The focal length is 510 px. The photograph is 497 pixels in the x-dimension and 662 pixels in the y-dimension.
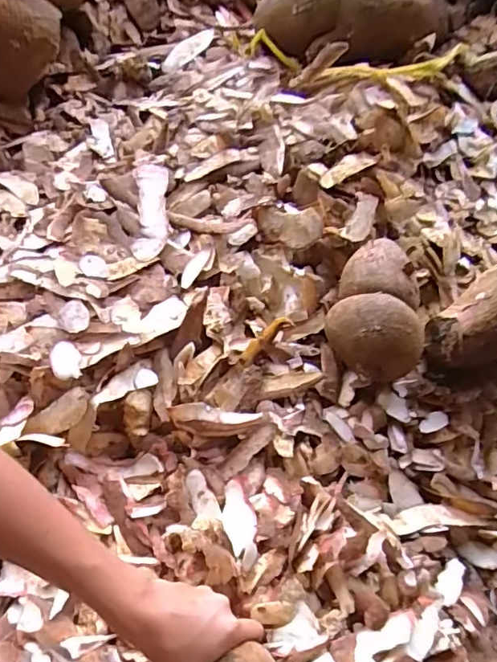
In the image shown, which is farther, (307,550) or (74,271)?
(74,271)

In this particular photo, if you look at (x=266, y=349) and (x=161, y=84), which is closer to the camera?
(x=266, y=349)

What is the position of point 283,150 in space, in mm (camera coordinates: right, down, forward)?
(36, -199, 618)

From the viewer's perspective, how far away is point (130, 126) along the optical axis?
646 millimetres

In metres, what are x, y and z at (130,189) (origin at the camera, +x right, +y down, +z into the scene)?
(-0.135, -0.156, 0.592)

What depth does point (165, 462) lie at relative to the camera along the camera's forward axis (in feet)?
1.565

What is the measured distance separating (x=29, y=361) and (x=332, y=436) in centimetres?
29.9

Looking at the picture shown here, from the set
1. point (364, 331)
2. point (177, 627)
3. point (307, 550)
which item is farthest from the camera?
point (364, 331)

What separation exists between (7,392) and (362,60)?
2.120 feet

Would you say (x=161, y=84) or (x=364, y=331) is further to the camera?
(x=161, y=84)

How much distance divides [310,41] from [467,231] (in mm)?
364

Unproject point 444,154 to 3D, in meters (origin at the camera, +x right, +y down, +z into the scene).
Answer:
(0.225, -0.200, 0.658)

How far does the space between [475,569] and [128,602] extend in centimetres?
32.5

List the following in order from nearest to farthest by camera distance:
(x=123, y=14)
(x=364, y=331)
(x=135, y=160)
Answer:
(x=364, y=331) < (x=135, y=160) < (x=123, y=14)

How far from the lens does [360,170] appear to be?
0.612 meters

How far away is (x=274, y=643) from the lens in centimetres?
40.0

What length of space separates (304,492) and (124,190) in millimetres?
380

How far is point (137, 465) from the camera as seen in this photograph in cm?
47.2

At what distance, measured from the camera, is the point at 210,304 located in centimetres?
52.8

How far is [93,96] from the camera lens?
705 mm

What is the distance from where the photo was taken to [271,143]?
2.039ft

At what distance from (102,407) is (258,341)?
0.167 metres

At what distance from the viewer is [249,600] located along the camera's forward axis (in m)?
0.417
